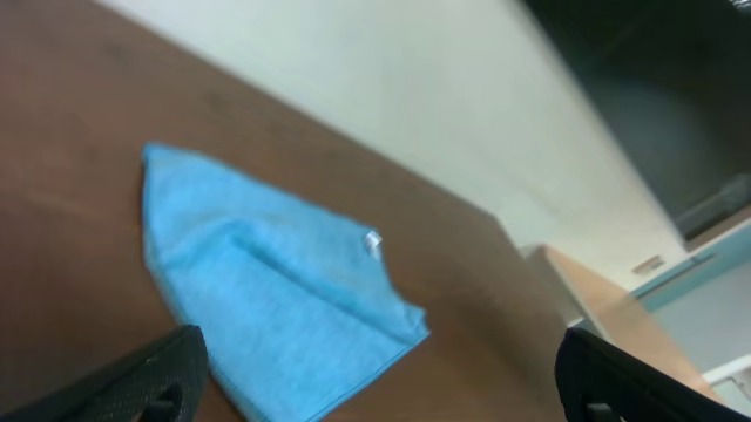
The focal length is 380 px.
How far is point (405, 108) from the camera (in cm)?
76.1
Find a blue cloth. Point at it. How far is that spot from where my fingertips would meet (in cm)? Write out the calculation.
Where the fingertips would meet: at (374, 346), depth ~ 9.5 cm
Blue cloth: at (266, 269), depth ~ 34.7 cm
Forward = object depth - fingertip depth = 34.7 - 9.5 = 25.2 cm
Right of the fingertips ~ -10.1 cm
Down from the fingertips ~ 1.8 cm
Distance = sqrt(forward**2 + right**2 + down**2) = sqrt(25.2**2 + (-10.1)**2 + 1.8**2) = 27.2 cm
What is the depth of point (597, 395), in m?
0.078
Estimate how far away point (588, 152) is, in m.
1.054
